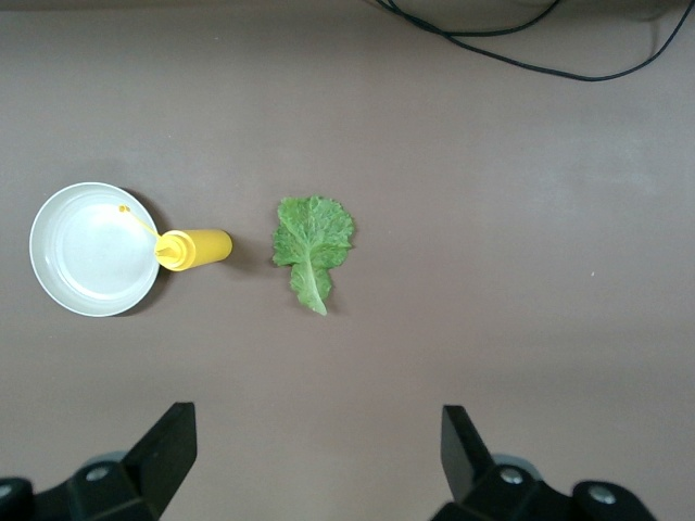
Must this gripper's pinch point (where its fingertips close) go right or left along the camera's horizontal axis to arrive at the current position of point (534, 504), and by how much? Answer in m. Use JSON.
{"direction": "right", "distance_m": 0.053}

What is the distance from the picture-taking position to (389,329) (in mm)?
622

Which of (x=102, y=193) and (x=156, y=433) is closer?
(x=156, y=433)

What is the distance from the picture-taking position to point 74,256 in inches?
24.85

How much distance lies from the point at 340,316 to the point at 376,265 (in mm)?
93

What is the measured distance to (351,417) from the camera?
0.636 m

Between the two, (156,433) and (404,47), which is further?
(404,47)

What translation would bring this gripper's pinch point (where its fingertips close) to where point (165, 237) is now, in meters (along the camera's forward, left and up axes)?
(0.317, 0.201, 0.089)

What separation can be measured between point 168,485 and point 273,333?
51.0 centimetres

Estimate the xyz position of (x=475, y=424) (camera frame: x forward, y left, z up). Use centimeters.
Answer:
(62.6, -18.7, -24.3)

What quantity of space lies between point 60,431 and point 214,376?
27.3 cm

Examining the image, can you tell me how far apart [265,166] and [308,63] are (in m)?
0.159

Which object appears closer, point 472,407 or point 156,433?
point 156,433

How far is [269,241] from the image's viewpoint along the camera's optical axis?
2.040 feet

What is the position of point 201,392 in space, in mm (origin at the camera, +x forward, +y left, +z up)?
(647, 230, -201)

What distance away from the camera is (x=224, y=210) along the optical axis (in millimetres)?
621

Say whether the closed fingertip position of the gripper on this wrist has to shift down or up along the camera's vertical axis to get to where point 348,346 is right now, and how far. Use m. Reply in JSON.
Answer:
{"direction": "down", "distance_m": 0.066}

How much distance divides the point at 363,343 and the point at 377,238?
0.158 m

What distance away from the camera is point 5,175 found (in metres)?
0.635

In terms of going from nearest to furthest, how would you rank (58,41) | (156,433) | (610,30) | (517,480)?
(517,480) → (156,433) → (610,30) → (58,41)

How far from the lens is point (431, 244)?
60.9 centimetres

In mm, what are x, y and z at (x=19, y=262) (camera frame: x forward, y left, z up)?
(645, 514, 1)

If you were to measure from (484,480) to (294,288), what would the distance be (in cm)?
51.5

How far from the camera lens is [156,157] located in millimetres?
620

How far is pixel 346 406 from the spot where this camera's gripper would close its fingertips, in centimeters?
49.7

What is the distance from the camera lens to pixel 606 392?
24.10 inches

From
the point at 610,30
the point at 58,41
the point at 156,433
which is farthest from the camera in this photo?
the point at 58,41
